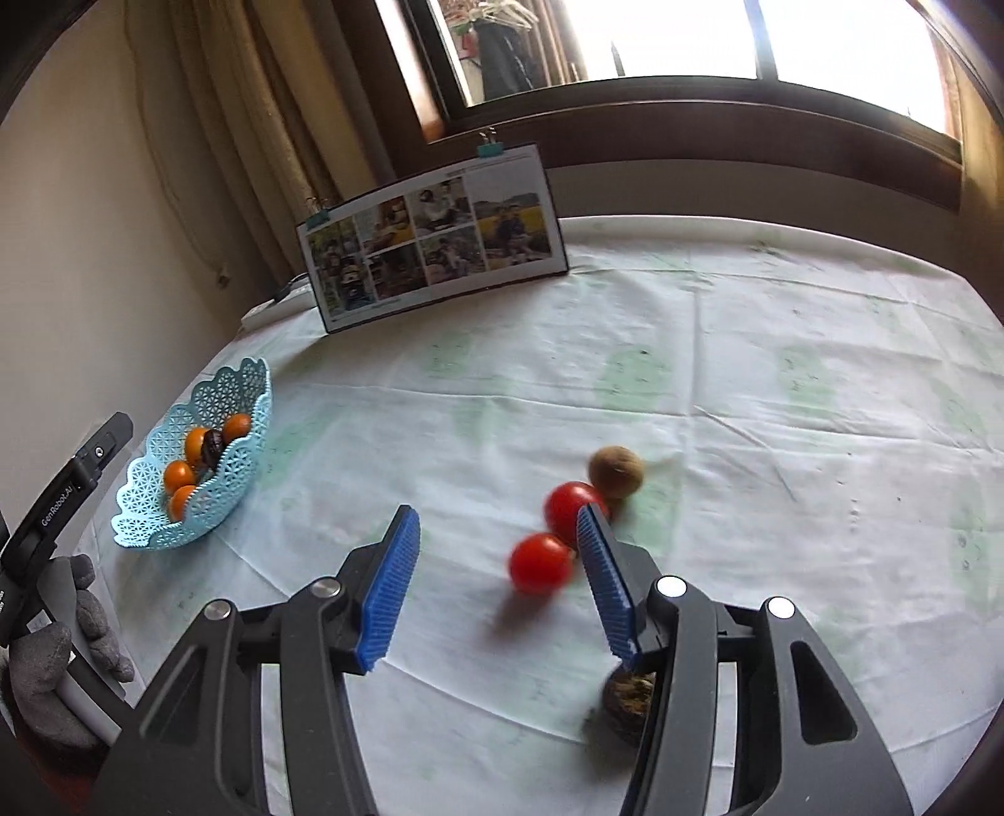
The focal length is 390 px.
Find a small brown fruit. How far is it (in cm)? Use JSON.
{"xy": [615, 469], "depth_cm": 17.0}
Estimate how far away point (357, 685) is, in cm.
13.9
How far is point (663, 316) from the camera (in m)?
0.277
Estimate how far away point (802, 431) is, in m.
0.168
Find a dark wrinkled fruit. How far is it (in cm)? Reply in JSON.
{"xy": [214, 445], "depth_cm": 25.9}
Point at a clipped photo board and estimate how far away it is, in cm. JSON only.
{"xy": [475, 225], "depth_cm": 36.2}
